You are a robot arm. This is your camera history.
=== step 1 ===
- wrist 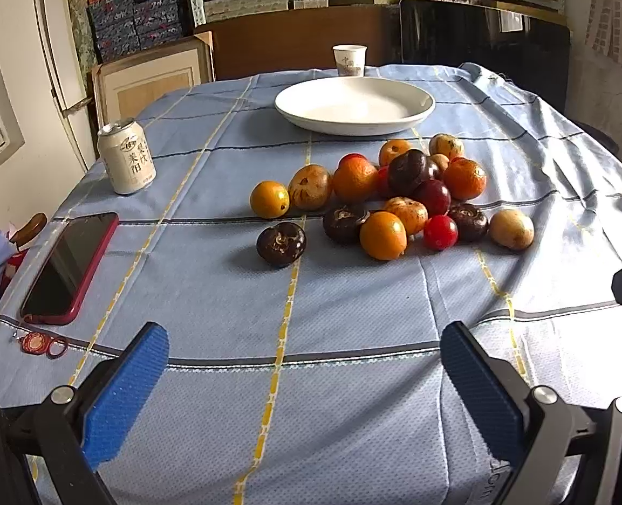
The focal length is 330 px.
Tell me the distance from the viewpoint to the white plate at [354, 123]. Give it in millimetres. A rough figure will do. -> 401
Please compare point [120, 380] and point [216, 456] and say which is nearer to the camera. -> point [120, 380]
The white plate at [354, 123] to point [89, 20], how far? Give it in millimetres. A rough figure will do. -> 1762
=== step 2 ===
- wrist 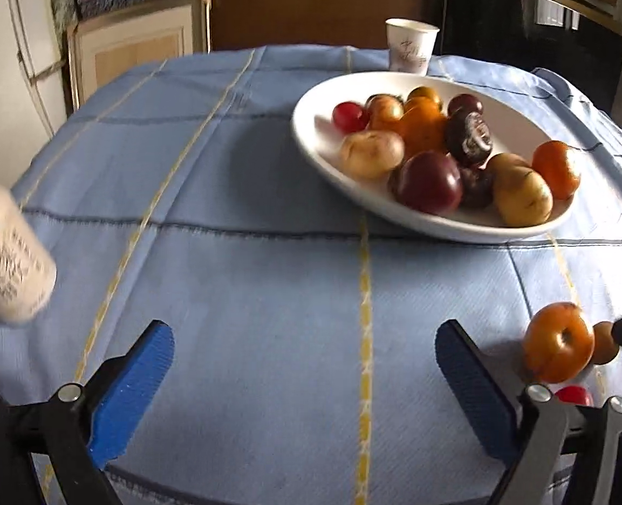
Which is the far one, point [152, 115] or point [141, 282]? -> point [152, 115]
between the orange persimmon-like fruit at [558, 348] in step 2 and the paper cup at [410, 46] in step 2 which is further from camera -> paper cup
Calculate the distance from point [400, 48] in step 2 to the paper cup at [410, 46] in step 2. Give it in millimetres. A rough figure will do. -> 15
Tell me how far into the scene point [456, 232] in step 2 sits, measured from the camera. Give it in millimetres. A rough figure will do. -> 177
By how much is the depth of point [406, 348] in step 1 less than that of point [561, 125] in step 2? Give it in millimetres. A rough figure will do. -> 166
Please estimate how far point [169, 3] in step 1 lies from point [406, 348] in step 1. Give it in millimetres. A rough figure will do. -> 1749
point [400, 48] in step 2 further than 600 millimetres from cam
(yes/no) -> No
